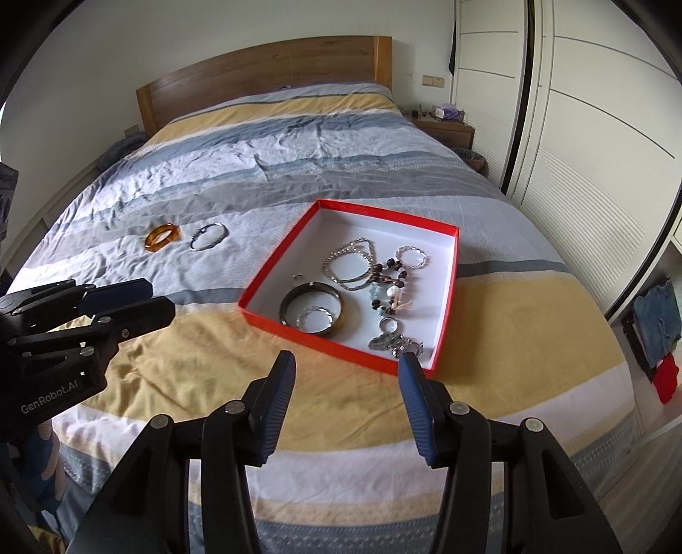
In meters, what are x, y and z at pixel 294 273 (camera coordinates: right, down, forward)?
(-0.067, -0.021, 0.332)

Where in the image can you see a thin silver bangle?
(222,232)

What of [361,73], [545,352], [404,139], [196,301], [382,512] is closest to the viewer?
[382,512]

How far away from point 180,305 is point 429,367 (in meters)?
0.32

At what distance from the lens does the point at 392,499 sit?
155mm

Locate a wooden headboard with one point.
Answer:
(273, 64)

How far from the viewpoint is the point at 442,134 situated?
1.39 metres

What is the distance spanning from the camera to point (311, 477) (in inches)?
6.77

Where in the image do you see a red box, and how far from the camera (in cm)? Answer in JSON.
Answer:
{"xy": [264, 284], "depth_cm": 29.7}

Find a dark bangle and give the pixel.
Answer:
(290,305)

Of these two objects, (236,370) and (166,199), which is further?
(166,199)

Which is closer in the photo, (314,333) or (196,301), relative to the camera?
(314,333)

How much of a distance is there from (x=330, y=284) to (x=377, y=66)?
5.810 ft

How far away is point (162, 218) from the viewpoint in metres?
0.46

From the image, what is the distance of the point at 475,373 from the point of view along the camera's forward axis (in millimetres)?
230

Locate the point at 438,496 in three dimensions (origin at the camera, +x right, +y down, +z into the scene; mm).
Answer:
(73, 164, 152)

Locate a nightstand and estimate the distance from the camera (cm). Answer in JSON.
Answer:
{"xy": [448, 126], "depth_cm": 135.8}

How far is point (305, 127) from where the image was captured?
0.88 m

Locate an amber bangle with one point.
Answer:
[154,239]

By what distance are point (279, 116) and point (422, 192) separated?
105.6cm

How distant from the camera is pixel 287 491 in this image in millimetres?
162

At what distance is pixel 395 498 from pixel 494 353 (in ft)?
0.57

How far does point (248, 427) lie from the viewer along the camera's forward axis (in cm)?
6.9
